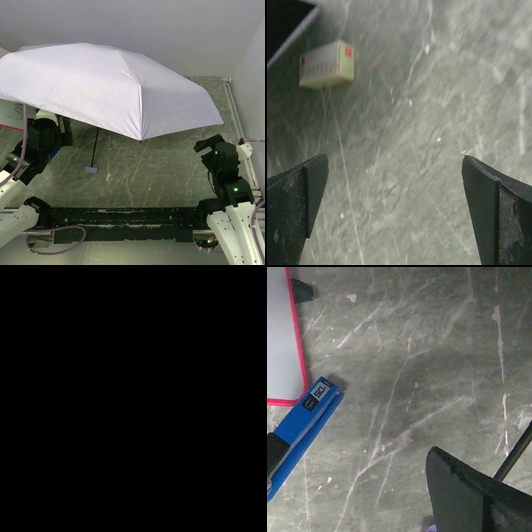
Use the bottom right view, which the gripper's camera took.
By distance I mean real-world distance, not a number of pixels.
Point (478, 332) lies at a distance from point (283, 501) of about 29.8 centimeters.
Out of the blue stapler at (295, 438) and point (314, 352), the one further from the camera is point (314, 352).
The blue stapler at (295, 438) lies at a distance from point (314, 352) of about 12.1 centimeters.
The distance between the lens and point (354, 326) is 39.2 centimeters.
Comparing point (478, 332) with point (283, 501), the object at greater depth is point (478, 332).
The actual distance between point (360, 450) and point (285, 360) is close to 12.6 centimeters.
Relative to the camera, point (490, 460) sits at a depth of 36.9 centimeters.
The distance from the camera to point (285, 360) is 32.9 centimeters.
